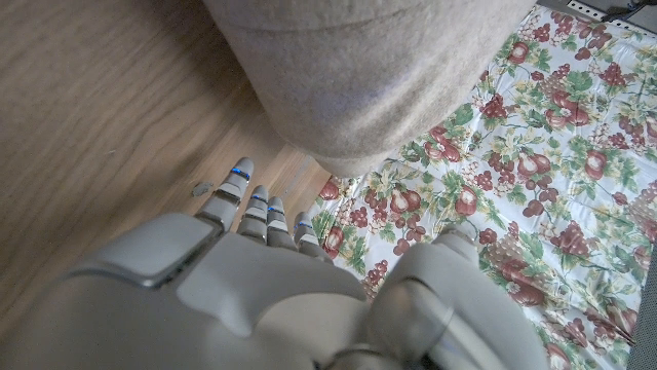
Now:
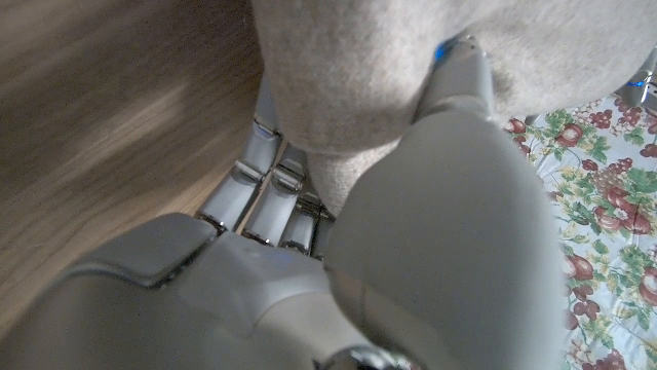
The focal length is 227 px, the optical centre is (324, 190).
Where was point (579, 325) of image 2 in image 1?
[544, 209]
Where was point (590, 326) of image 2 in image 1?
[553, 207]
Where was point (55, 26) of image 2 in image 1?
out of view
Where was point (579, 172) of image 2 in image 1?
[530, 83]
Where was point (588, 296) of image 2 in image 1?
[549, 185]
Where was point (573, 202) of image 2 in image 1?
[528, 111]
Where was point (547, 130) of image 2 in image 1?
[499, 51]
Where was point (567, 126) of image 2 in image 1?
[515, 45]
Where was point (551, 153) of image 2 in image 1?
[506, 72]
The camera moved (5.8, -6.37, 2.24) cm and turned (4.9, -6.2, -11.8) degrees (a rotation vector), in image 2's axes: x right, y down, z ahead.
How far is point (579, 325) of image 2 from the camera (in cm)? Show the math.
In image 1: (544, 209)
Lens distortion: small, but non-square pixels can throw off triangulation
Estimated depth ≈ 56.3 cm
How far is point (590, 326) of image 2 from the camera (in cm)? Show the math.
In image 1: (553, 207)
Lens distortion: small, but non-square pixels can throw off triangulation
Estimated depth ≈ 55.8 cm
